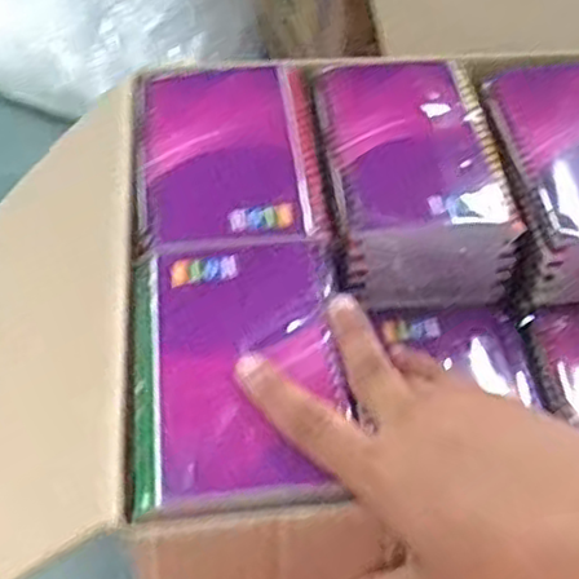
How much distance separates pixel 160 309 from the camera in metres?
0.408

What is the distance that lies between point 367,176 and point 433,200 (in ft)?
0.116

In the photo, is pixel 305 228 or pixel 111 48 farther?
pixel 111 48

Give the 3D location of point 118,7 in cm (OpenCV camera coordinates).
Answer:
(-15.1, -24.9, 78.3)

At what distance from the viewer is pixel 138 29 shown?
2.564 ft

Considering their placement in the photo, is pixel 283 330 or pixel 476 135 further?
pixel 476 135

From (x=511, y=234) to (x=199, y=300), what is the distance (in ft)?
0.528

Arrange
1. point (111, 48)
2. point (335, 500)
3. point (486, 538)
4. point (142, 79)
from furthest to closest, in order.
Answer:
point (111, 48) → point (142, 79) → point (335, 500) → point (486, 538)

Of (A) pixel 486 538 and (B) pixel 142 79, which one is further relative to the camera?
(B) pixel 142 79

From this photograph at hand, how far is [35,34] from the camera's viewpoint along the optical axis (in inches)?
32.72

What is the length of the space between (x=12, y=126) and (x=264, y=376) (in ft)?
1.948

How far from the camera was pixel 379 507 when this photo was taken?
12.96 inches

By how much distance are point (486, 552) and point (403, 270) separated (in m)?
0.185

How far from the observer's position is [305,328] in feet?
1.321

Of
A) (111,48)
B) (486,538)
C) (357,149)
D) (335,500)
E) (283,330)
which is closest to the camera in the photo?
(486,538)

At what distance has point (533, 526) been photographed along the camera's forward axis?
304 millimetres

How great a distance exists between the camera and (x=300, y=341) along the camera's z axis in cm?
40.1

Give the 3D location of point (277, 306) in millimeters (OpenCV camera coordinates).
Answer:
(-6, 8, 411)

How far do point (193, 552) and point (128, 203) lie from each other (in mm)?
181

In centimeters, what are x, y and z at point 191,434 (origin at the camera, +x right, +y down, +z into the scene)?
(-4.1, 6.1, 37.6)

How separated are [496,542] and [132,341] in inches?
7.17

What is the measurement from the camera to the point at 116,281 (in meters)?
0.421

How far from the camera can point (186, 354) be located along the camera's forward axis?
15.63 inches
